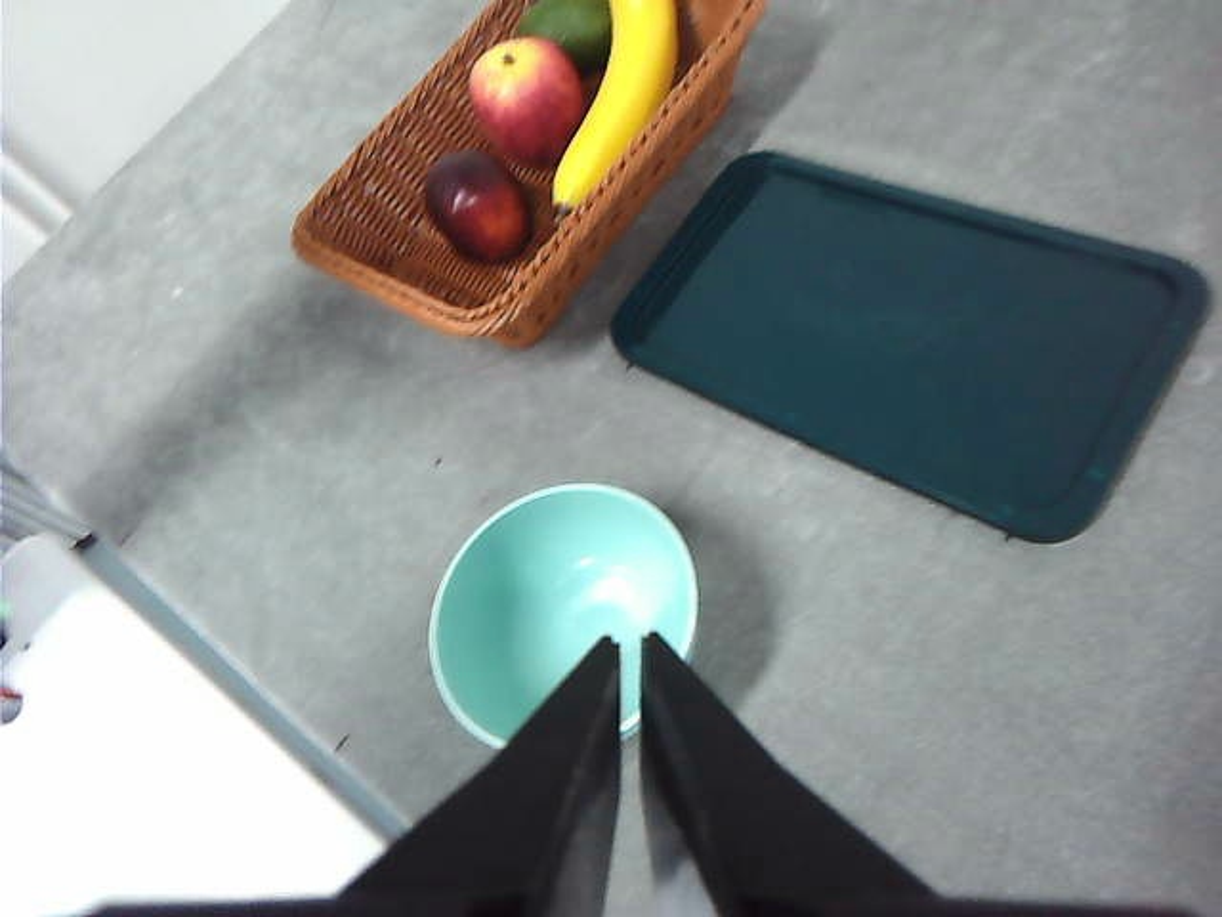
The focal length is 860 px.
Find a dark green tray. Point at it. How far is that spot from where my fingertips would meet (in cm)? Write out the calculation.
Where the fingertips would meet: at (633, 662), depth ≈ 12.3 cm
Dark green tray: at (919, 335), depth ≈ 43.2 cm
Ahead = object depth - fingertip depth = 43.2 - 12.3 = 30.9 cm
Right of the fingertips ≈ 14.6 cm
Down from the fingertips ≈ -9.0 cm
Total distance = sqrt(ahead^2 + right^2 + down^2) = sqrt(30.9^2 + 14.6^2 + (-9.0)^2) = 35.3 cm
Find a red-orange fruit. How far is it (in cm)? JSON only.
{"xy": [529, 96], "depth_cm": 51.6}
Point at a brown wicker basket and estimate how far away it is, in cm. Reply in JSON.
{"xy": [382, 239], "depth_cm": 56.4}
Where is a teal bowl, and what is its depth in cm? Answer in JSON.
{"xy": [562, 604], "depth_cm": 42.1}
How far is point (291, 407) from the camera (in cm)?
54.5
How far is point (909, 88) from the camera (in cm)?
51.7
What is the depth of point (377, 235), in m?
0.563
